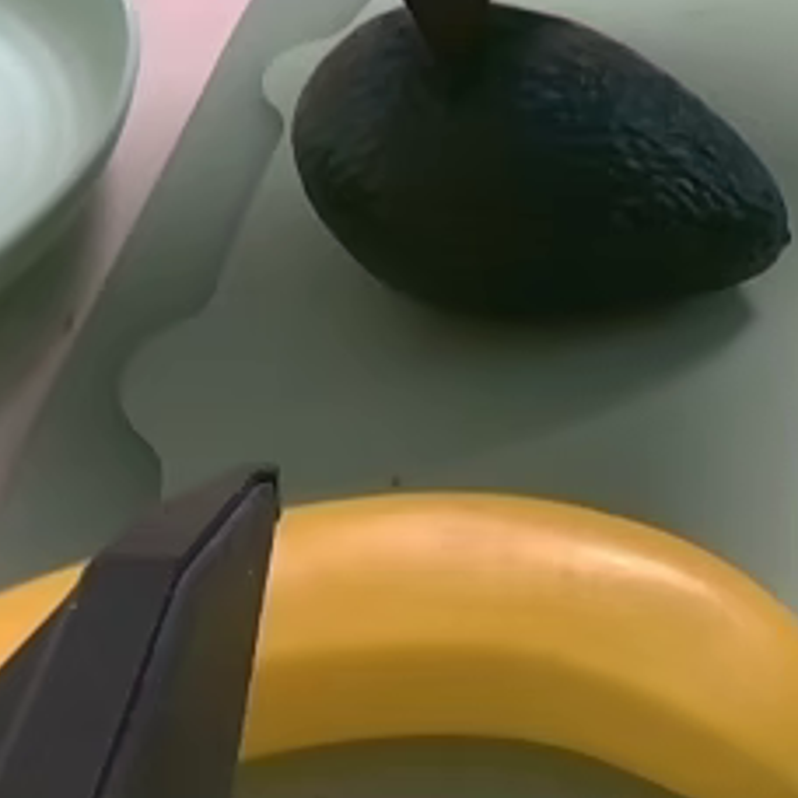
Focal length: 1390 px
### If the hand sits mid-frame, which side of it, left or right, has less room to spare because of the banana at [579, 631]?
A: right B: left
A: right

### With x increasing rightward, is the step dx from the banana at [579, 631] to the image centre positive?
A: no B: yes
A: no

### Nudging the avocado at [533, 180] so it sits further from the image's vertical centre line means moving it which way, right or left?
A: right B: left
A: right

